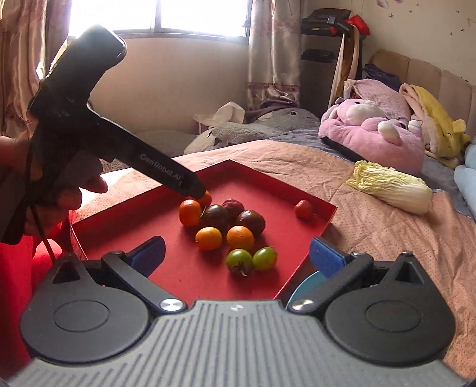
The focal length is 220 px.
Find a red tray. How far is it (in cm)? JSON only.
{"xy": [125, 217], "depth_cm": 30.5}
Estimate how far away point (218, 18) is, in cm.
126.2
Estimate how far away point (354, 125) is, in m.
0.616
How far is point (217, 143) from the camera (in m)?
1.006
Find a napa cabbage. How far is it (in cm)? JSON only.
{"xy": [390, 186], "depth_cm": 39.7}
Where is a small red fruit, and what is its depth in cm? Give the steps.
Pixel: (304, 209)
Edge pixels: (303, 200), (304, 219)
Size in pixels = sqrt((304 - 303)^2 + (219 - 200)^2) = 19 px
Actual size ≈ 3.1 cm
Distance = focal length * actual size / size in pixels = 220 * 3.1 / 19 = 35.9 cm
